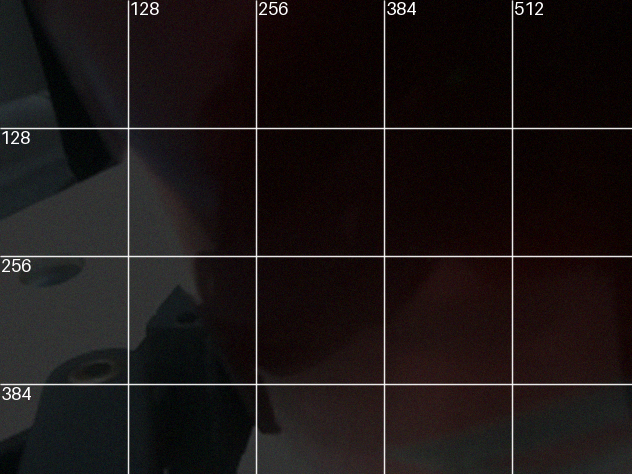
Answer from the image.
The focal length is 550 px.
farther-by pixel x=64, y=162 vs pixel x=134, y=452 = 1.9 m.
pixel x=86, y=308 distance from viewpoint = 0.4 m.
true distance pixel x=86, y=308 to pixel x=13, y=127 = 1.6 m.
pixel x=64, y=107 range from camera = 1.5 m.
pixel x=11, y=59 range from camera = 1.6 m.
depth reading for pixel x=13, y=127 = 1.8 m.
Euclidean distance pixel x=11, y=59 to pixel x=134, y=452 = 1.9 m.
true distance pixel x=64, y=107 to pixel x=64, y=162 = 0.5 m.
